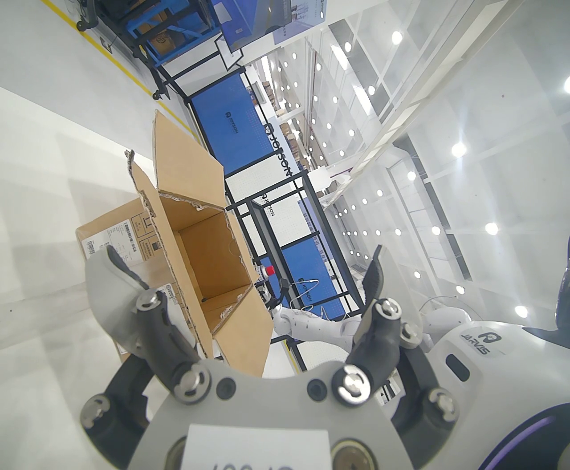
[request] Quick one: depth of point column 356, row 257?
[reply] Around 609.7 cm.
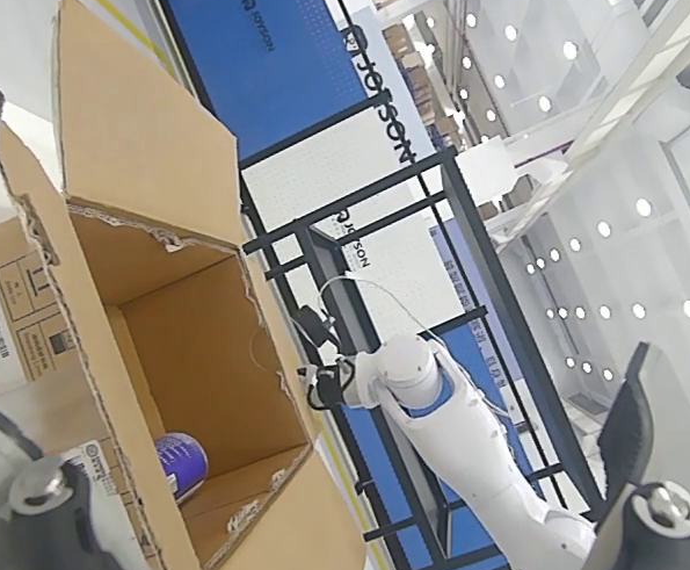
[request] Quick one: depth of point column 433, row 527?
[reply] Around 117.3 cm.
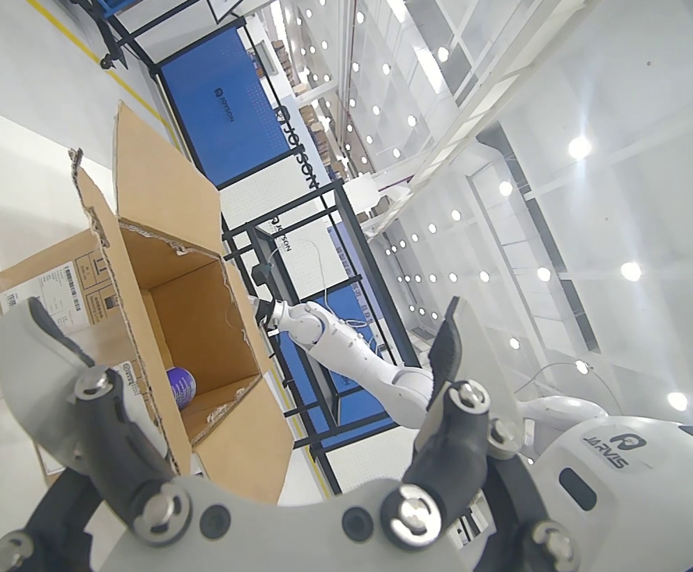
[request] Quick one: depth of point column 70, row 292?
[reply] Around 27.6 cm.
